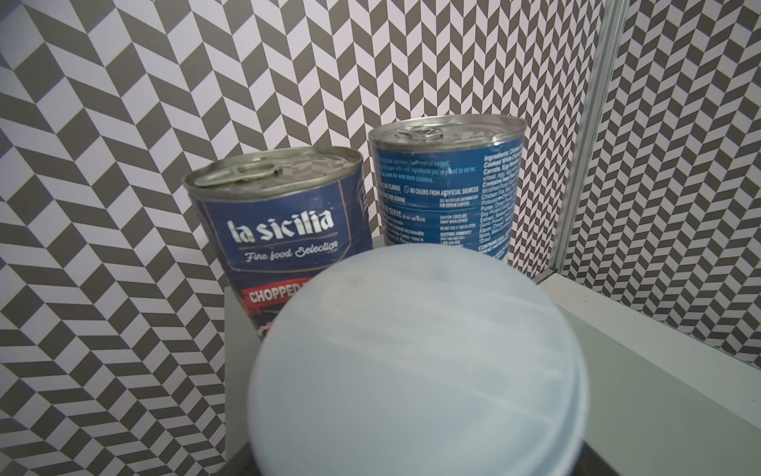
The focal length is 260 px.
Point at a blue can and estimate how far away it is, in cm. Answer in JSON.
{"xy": [448, 161], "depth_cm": 11.7}
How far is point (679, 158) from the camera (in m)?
0.562
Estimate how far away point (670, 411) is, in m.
0.128
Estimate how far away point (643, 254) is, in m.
0.676
